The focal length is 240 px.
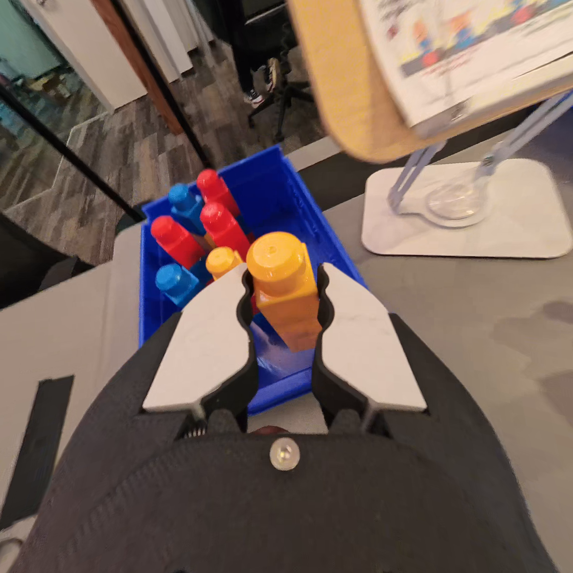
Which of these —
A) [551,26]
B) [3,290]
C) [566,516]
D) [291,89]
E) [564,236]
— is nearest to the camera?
[551,26]

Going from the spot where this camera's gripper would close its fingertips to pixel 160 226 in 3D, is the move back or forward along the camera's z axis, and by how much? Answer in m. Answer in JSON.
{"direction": "forward", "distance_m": 0.109}

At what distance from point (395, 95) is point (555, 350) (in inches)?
10.74

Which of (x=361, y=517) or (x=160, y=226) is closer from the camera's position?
(x=361, y=517)

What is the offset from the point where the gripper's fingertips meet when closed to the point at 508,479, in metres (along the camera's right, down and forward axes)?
(0.045, 0.050, -0.094)

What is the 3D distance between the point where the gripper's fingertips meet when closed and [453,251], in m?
0.26

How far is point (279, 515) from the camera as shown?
1.63 inches

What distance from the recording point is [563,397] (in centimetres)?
21.3

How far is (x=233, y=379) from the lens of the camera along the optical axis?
68 millimetres

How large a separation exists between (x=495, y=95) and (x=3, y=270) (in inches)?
45.39

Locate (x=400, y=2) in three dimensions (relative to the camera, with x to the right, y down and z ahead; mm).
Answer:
(76, -189, 160)

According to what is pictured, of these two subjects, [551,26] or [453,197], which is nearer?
[551,26]

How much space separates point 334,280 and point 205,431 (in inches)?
2.98

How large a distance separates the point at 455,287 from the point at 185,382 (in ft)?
1.02

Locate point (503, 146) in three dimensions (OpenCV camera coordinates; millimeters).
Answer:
(274, -176, 304)

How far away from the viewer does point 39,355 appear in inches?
17.96

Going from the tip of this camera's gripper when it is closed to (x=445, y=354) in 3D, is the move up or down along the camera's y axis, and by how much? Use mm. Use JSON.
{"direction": "down", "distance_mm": 82}

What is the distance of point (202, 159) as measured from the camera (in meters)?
1.74

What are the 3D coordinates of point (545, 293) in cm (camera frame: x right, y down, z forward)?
(27.5, 0.7, 25.5)

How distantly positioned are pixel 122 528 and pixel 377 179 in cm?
44.2

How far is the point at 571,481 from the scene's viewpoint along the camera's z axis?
18.9 centimetres

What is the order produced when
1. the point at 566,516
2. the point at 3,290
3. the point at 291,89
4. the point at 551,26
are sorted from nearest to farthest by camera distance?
the point at 551,26 → the point at 566,516 → the point at 3,290 → the point at 291,89

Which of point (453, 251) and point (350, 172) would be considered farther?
point (350, 172)

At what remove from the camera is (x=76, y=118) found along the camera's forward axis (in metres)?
3.23

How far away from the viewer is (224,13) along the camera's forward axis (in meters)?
1.40

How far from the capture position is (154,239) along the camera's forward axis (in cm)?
32.4

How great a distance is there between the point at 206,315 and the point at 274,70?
253.0 centimetres
